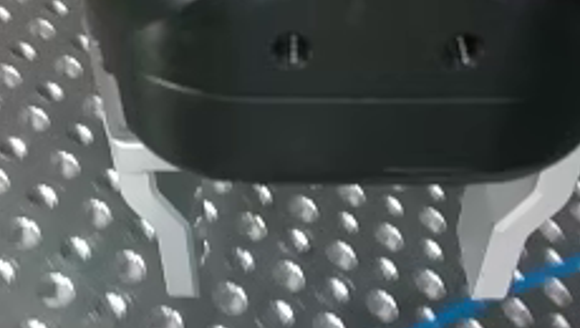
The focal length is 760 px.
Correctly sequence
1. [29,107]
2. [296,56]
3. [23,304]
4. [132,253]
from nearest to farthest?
[296,56]
[23,304]
[132,253]
[29,107]

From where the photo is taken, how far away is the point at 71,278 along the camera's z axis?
19.1 cm

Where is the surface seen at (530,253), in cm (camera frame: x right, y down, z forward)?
(7.9, 2.9, 25.2)

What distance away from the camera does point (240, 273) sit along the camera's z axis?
0.685 ft

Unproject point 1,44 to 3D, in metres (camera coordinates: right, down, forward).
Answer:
(-0.091, -0.038, 0.247)

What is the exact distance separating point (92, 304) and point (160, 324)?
18 millimetres

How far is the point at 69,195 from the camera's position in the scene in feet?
0.69

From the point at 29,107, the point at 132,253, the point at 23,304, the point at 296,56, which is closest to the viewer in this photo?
the point at 296,56

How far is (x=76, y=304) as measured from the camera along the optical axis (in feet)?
0.61

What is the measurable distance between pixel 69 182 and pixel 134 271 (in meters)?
0.04

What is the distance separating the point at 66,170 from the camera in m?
0.22

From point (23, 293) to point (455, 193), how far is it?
0.14 m

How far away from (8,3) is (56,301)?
0.12 m

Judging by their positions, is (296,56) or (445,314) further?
(445,314)

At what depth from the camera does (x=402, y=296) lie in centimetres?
22.0

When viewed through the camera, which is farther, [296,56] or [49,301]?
[49,301]

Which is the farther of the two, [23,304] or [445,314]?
[445,314]

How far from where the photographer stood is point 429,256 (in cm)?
23.8

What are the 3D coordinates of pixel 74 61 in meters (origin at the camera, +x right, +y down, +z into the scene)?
(-0.070, -0.033, 0.252)

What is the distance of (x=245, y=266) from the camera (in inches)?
8.30

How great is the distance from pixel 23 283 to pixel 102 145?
55 mm

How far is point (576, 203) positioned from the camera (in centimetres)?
27.9

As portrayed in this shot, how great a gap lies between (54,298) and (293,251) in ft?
0.23
